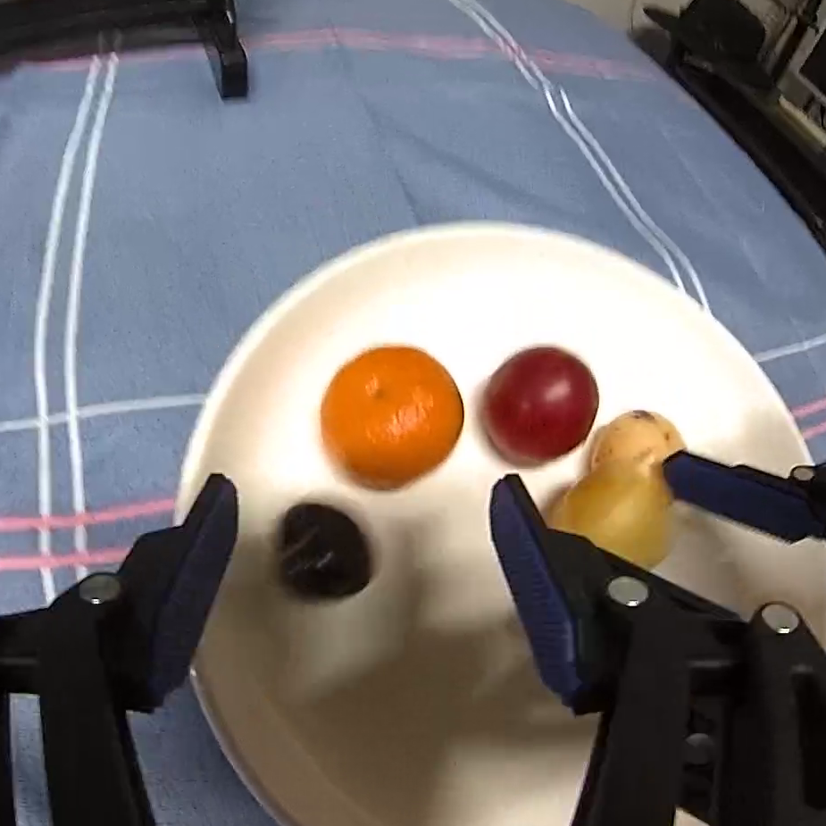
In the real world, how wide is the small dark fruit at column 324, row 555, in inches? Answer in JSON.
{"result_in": 1.0}
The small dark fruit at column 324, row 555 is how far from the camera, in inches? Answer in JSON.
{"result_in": 5.5}
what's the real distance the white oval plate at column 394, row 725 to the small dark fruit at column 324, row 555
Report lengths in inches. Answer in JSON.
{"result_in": 2.3}
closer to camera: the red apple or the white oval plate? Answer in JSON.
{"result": "white oval plate"}
